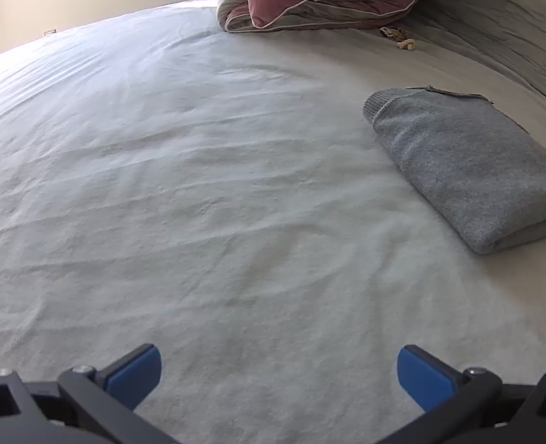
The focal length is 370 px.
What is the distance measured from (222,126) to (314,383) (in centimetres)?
29.0

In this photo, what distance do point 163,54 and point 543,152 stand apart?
2.061 ft

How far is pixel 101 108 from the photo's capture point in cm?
45.9

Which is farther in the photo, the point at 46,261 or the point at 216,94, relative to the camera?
the point at 216,94

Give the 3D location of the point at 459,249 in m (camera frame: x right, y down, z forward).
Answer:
(0.141, 0.018, 0.253)

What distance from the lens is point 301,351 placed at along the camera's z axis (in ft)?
0.647

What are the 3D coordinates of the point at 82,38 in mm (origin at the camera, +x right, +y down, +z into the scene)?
(-568, -568, 898)

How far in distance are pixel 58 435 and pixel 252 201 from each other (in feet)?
0.810

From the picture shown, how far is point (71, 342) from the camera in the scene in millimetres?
200

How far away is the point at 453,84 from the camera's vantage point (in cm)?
47.7

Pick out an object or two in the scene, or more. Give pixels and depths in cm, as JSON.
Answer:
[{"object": "wrinkled bedsheet", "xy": [135, 190], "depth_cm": 31.3}]

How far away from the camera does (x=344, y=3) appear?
2.366ft

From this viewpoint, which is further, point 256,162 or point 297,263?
point 256,162

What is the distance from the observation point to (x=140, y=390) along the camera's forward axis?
4.40 inches

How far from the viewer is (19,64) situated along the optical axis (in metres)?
0.805

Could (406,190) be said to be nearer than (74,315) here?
No

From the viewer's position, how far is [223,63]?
55.3 cm

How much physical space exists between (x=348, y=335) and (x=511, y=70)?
0.602 m
